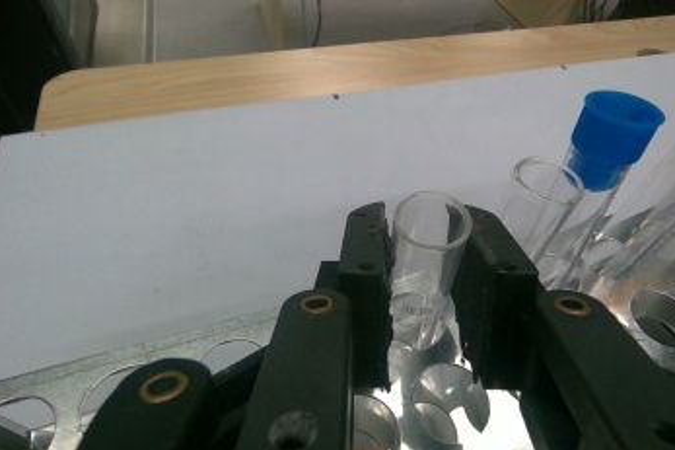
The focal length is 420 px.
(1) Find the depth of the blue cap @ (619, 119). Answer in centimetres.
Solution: Approximately 7.8 cm
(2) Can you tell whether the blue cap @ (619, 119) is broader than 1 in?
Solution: Nope
